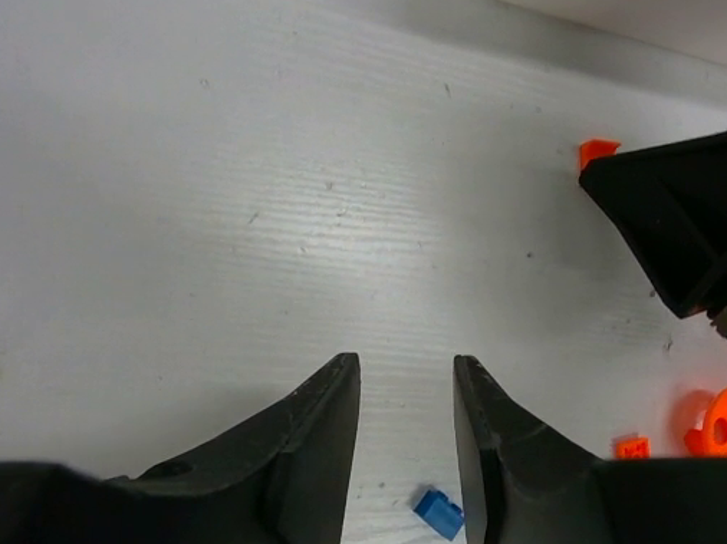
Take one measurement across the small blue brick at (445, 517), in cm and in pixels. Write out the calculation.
Real size: about 1.8 cm
Edges: (422, 496), (458, 529)
Size in pixels = sqrt((458 - 422)^2 + (529 - 496)^2) = 49 px
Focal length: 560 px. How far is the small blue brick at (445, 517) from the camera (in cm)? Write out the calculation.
Distance = focal length * real size / size in pixels = 560 * 1.8 / 49 = 20.6 cm
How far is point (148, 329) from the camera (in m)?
0.169
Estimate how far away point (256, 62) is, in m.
0.187
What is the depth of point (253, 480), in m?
0.069
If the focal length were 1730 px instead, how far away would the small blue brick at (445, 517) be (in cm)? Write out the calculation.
Distance = focal length * real size / size in pixels = 1730 * 1.8 / 49 = 63.6 cm
